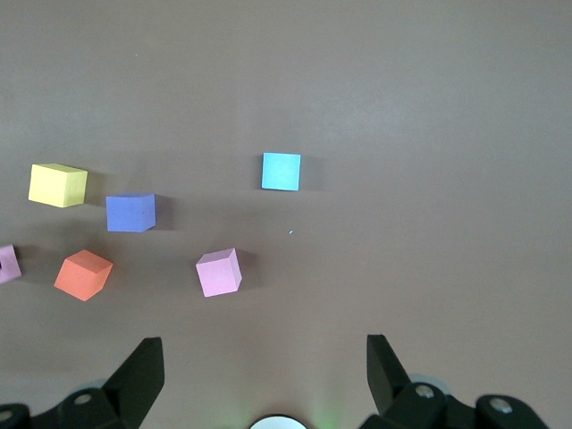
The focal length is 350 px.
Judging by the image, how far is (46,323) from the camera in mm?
699

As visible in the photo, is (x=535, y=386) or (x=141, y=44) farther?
(x=535, y=386)

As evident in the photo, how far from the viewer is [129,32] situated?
58.9 cm

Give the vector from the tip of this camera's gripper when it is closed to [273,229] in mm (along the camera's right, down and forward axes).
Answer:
(-17, -35, 480)

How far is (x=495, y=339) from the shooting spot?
2.186 ft

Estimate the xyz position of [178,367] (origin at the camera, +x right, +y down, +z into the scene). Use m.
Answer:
(-0.226, 0.312, 0.706)

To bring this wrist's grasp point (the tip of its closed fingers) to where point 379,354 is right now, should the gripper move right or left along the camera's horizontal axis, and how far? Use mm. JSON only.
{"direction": "right", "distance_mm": 45}

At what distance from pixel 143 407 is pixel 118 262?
0.609m

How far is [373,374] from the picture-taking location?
0.477 feet

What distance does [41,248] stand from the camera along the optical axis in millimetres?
669

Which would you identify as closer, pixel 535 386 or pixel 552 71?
pixel 552 71

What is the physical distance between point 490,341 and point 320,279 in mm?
356

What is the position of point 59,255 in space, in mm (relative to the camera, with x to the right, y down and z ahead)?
(-447, 77, 670)

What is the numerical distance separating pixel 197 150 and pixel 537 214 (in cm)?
62.5

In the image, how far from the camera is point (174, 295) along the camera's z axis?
26.64 inches

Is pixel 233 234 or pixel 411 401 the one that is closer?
pixel 411 401

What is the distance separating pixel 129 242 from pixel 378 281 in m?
0.481

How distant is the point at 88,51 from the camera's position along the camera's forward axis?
597 millimetres

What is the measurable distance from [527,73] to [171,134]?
0.621m

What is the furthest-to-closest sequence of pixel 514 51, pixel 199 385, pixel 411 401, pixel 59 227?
1. pixel 199 385
2. pixel 59 227
3. pixel 514 51
4. pixel 411 401

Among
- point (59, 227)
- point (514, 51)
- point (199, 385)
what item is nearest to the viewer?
point (514, 51)

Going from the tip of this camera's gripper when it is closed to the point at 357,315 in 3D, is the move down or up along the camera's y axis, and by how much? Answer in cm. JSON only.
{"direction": "down", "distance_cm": 13.2}

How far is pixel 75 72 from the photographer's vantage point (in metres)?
0.605

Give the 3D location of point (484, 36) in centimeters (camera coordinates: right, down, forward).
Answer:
(32.5, -29.8, 56.7)

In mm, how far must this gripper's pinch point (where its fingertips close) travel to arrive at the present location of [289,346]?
560

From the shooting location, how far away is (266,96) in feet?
1.967

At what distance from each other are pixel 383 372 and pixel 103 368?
772 millimetres
